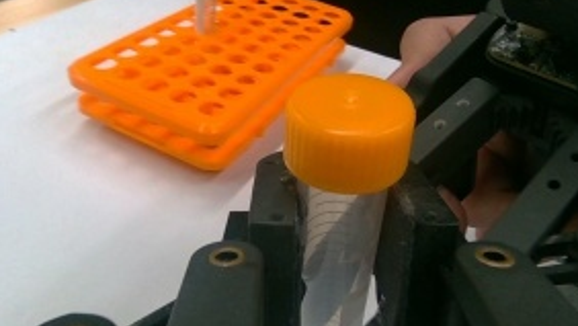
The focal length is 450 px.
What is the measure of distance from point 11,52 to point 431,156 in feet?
1.29

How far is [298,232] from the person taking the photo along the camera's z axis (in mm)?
84

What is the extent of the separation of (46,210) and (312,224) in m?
0.23

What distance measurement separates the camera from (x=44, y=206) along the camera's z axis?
0.864 feet

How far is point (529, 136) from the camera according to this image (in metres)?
0.14

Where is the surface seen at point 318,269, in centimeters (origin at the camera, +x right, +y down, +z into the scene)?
(0.6, 2.3, 9.3)

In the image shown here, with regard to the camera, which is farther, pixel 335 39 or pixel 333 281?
pixel 335 39

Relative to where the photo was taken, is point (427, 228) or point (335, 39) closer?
point (427, 228)

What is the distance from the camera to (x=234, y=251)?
0.241 feet

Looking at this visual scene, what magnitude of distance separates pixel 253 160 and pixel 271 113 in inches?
1.47

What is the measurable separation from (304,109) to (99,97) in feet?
0.82

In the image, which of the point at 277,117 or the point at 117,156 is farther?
the point at 277,117

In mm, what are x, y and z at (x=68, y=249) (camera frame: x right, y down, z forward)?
(-122, 48, 242)

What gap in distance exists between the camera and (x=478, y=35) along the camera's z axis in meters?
0.15

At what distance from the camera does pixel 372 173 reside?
0.08m

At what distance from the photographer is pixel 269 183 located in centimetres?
9.4

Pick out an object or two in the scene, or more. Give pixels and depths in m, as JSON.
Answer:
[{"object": "orange screw cap", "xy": [349, 136], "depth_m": 0.077}]

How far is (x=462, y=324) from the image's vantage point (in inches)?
2.85
